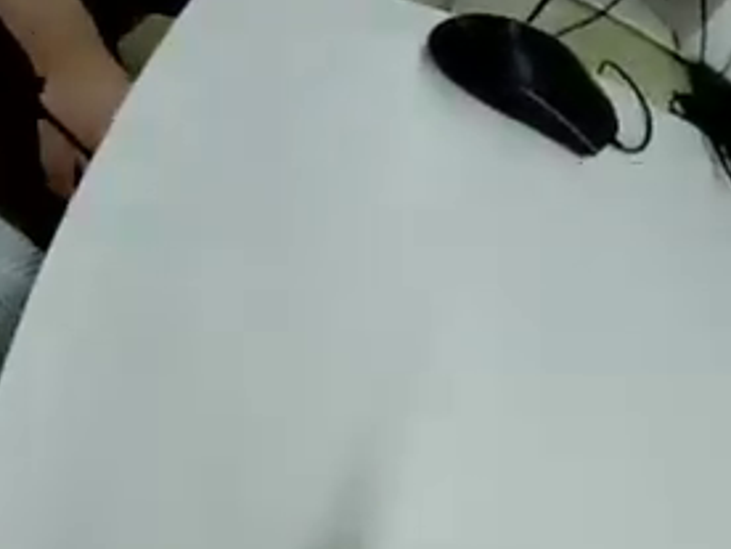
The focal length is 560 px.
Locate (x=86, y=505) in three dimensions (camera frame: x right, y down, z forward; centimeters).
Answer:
(-10.5, 8.1, 17.6)

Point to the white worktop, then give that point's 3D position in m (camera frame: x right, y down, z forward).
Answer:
(552, 391), at (0.083, 0.048, 0.233)

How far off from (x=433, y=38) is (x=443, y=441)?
21.8cm

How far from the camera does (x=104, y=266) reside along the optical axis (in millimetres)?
218

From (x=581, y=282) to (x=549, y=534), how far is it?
12.0cm

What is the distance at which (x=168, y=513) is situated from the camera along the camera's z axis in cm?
18.2

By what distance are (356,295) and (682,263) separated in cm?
19.2

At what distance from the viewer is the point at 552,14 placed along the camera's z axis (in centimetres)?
178.3

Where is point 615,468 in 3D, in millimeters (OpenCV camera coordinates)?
(115, 81, 225)

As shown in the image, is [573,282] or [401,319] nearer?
[401,319]

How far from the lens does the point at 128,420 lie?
193 mm

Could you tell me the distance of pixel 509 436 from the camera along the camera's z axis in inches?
8.67

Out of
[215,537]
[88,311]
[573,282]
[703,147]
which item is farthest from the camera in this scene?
[703,147]

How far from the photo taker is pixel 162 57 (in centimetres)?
27.4

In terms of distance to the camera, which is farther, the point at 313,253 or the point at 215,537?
the point at 313,253

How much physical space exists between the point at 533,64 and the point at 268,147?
0.145 meters

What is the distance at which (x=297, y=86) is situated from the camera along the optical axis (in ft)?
0.911

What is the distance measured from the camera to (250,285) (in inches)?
8.90
